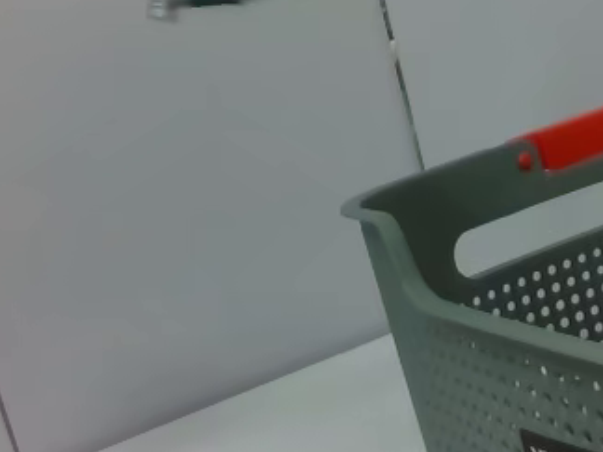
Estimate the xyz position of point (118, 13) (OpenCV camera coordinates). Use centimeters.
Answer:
(-14.1, -16.4, 87.4)

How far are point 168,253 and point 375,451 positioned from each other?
0.848 feet

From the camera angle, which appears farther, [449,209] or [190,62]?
[190,62]

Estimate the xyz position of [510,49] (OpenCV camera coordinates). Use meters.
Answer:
(0.157, -0.133, 0.836)

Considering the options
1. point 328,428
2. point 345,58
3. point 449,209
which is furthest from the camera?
point 345,58

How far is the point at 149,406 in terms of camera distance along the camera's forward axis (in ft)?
3.00

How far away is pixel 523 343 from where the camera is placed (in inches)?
16.09

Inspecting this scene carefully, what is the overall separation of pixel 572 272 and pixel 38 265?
0.43 metres

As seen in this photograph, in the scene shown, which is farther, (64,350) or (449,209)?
(64,350)

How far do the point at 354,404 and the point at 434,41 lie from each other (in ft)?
0.99

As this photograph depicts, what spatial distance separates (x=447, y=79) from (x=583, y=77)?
0.16 meters

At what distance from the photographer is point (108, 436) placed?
0.90 metres

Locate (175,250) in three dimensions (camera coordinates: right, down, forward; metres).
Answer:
(-0.101, 0.019, 0.908)

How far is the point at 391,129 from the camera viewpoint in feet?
3.13

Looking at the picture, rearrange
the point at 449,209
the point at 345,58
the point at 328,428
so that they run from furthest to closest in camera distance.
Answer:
the point at 345,58 → the point at 328,428 → the point at 449,209

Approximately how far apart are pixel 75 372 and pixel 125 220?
125 millimetres

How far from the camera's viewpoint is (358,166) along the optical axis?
3.111 feet

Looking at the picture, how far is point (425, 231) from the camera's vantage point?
581 millimetres

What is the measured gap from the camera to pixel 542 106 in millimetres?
822

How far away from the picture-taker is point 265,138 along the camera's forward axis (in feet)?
3.02

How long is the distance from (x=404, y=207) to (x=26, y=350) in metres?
0.42

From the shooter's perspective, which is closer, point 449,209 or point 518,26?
point 449,209

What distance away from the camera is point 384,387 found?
2.780 ft
